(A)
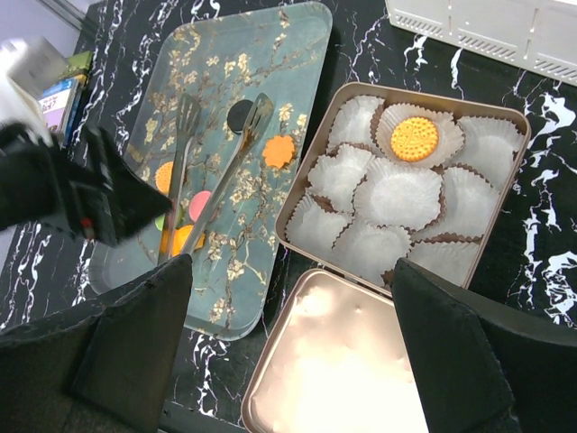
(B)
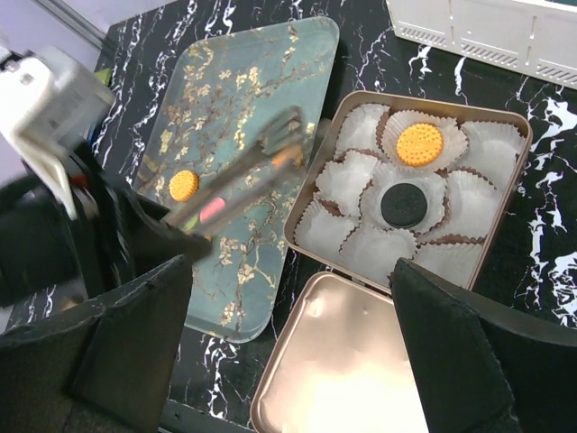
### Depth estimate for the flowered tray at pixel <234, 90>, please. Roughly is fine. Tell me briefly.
Depth: 541 mm.

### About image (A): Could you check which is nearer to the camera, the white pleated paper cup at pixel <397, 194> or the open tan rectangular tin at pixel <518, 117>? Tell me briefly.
Looks like the open tan rectangular tin.

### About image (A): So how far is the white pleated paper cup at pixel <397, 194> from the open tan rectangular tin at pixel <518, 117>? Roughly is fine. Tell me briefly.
Best guess: 118 mm.

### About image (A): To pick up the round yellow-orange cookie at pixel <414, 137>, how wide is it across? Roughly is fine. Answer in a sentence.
It measures about 47 mm.

